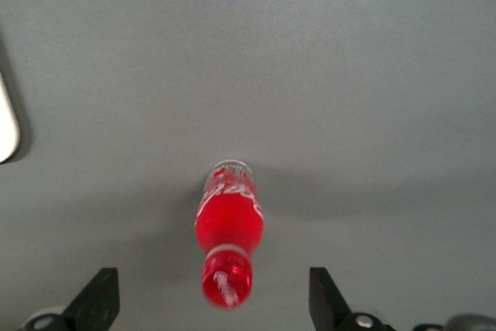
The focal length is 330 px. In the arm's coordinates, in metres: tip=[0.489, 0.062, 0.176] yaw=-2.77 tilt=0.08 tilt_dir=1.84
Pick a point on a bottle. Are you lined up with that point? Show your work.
Bottle: pixel (229, 220)
Spot straight below the gripper: (212, 255)
Error right in the image ~ 0.008 m
Error up in the image ~ 0.004 m
Image right, in the arm's axes = (cos(yaw), sin(yaw)) = (cos(-2.77), sin(-2.77)) = (-0.932, -0.363)
Image up, in the arm's axes = (-sin(yaw), cos(yaw)) = (0.363, -0.932)
Move = error right * image right + error up * image up = 0.008 * (-0.932, -0.363) + 0.004 * (0.363, -0.932) = (-0.006, -0.007) m
Goal = tip + move = (0.489, 0.062) + (-0.006, -0.007) = (0.483, 0.055) m
Length of the move = sqrt((-0.006)**2 + (-0.007)**2) = 0.009 m
Lined up (within 0.02 m)? 0.009 < 0.02, so yes
